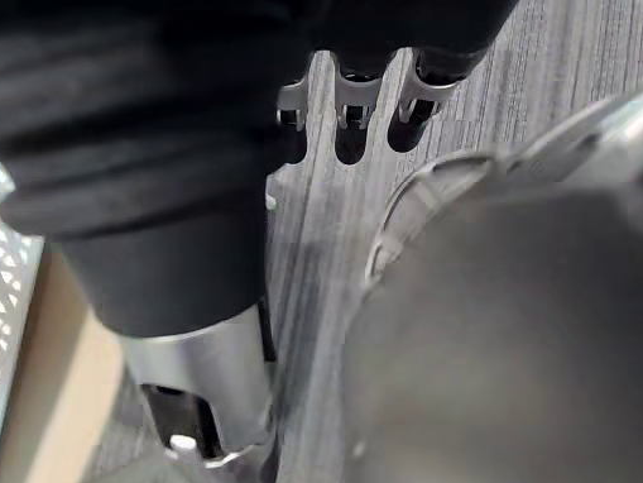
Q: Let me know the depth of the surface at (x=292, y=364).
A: 65.1cm.
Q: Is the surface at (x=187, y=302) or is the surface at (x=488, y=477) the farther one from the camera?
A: The surface at (x=488, y=477).
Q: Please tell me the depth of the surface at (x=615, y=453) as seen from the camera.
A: 9.7cm.
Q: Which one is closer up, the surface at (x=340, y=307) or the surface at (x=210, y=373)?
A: The surface at (x=210, y=373).
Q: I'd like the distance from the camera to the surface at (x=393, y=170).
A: 67.1cm.
